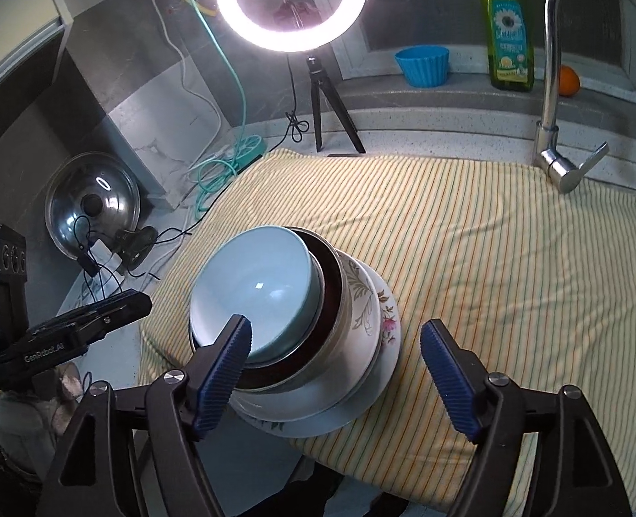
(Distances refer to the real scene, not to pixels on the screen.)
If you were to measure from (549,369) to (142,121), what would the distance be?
0.853 m

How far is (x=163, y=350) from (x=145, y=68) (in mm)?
647

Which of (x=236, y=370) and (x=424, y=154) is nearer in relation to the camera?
(x=236, y=370)

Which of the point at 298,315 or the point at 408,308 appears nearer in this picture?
the point at 298,315

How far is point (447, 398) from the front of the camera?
81 mm

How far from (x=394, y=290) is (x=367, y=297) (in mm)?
53

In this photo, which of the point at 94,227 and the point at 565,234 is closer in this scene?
the point at 565,234

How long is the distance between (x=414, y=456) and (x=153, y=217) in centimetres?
80.9

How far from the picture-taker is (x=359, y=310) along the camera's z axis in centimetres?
25.5

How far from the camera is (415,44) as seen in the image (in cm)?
45.8

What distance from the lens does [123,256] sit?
0.606 m

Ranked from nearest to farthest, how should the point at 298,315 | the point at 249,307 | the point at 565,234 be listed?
1. the point at 298,315
2. the point at 249,307
3. the point at 565,234

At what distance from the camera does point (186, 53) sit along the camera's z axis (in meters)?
0.560

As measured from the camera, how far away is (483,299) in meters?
0.244

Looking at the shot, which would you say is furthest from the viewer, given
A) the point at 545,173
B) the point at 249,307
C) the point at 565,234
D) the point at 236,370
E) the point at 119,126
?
the point at 119,126

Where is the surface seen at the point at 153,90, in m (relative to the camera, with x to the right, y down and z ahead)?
(-0.422, -0.412, 0.529)

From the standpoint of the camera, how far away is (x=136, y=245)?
62.2cm

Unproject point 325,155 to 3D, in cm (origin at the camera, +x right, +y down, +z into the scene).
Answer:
(1.3, -21.1, 55.4)

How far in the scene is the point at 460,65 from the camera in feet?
1.423

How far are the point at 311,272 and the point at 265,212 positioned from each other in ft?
0.948

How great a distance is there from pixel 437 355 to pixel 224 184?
0.645 meters

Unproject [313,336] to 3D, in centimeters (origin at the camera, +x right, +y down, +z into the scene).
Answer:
(-0.3, 5.0, 17.7)

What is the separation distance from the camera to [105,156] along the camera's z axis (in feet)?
1.915
